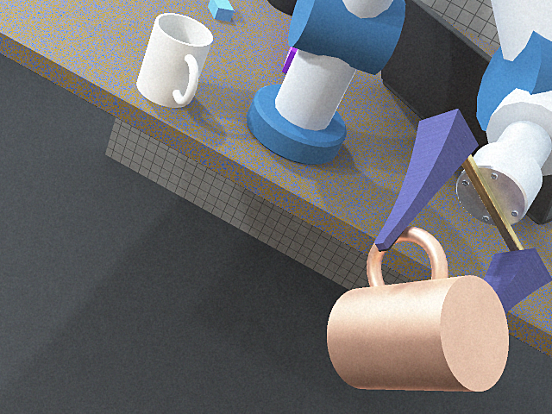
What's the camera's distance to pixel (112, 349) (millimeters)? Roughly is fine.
1478mm.
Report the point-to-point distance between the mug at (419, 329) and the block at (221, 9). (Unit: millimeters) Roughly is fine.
755mm.
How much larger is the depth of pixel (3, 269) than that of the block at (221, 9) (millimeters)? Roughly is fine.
460mm.
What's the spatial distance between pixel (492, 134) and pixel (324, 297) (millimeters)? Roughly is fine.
1243mm.
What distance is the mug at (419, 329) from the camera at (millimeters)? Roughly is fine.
422mm.
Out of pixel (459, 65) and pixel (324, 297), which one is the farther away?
Pixel (324, 297).
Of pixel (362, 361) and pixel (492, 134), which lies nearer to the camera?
Pixel (362, 361).
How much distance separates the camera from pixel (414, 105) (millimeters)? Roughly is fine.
1080mm.
